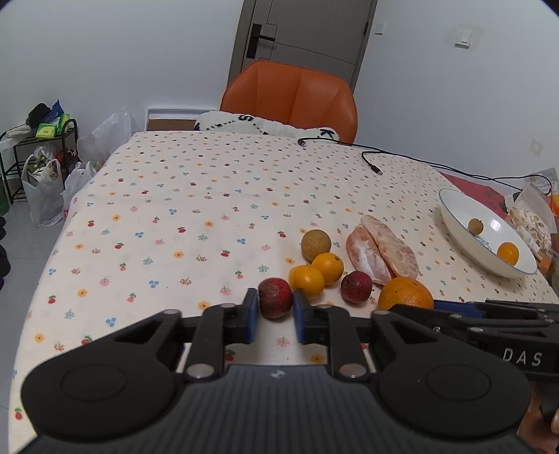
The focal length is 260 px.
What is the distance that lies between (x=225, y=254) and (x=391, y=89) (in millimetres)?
1570

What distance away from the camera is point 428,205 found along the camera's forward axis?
1.259ft

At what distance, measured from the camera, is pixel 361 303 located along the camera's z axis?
18.9 cm

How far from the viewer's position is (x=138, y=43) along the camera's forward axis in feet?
3.480

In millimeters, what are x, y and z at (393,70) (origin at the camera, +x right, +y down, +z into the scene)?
(698, -987, 1235)

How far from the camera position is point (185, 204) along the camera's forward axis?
0.245 meters

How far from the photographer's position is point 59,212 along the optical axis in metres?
1.124

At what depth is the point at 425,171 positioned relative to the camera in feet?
1.851

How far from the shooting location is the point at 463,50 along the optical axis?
2.473 feet

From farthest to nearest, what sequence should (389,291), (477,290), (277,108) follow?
(277,108) > (477,290) > (389,291)

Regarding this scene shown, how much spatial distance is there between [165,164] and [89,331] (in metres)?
0.244

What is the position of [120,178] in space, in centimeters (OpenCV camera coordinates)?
(-18.7, -6.5, 26.3)

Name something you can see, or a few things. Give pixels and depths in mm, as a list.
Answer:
- small orange (306, 281): 174 mm
- dark red fruit (275, 298): 155 mm

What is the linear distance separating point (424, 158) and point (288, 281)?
1260 mm

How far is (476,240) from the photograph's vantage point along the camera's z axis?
0.241m

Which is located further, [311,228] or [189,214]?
[311,228]

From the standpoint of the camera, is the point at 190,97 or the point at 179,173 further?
the point at 190,97

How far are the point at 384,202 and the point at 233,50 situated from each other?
147.0 centimetres
